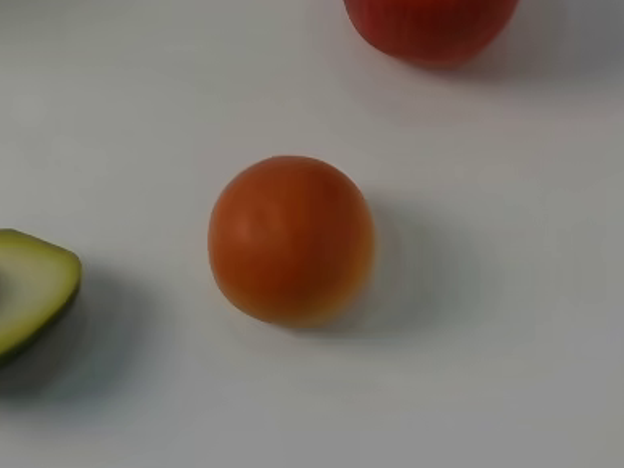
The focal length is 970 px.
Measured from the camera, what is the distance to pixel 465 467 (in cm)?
36.7

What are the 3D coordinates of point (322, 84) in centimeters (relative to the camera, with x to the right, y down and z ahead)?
(0.5, -6.7, 43.4)

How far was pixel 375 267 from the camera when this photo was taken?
40.0cm

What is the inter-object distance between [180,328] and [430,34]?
0.517 feet

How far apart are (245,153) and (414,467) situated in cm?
15.0

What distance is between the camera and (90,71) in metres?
0.441

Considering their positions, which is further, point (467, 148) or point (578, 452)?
point (467, 148)

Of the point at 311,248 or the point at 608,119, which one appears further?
the point at 608,119

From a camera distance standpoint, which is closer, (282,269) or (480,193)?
(282,269)

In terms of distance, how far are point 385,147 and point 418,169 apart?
0.018 meters

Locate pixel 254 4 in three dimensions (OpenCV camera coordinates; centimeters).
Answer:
(-2.7, -10.8, 45.2)

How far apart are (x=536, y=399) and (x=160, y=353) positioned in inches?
5.83

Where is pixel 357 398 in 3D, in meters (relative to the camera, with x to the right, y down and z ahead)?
(0.018, 0.064, 0.379)

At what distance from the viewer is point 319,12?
17.66 inches

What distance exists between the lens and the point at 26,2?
1.498 ft

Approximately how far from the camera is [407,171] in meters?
0.416

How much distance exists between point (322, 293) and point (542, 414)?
9.7 centimetres

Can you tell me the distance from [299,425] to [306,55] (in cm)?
16.8

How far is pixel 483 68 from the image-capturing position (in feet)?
1.425

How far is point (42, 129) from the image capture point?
430 millimetres

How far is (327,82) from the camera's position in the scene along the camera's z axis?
434 mm
